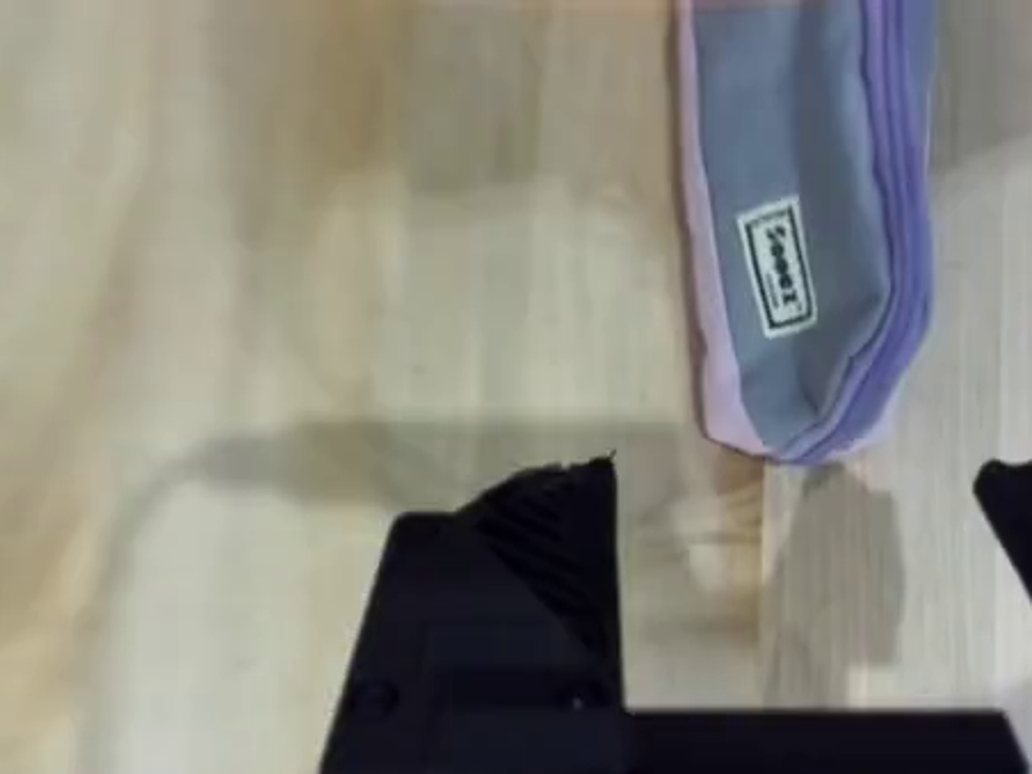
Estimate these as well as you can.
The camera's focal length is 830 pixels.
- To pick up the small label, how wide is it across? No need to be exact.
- 18 mm
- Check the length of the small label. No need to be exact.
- 39 mm
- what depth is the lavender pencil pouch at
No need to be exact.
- 246 mm
